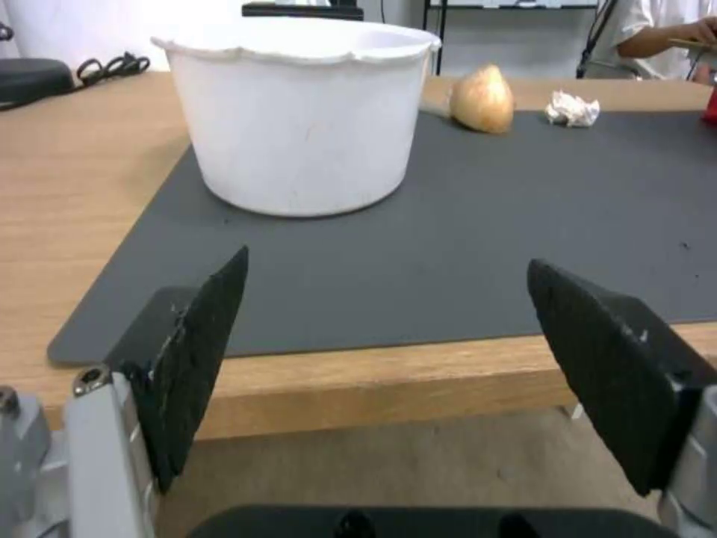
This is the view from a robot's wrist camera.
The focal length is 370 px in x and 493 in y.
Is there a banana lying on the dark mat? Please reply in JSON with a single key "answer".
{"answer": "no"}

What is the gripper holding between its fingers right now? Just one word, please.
Nothing

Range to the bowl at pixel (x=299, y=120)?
About 23.0 cm

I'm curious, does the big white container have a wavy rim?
Yes, its rim is wavy.

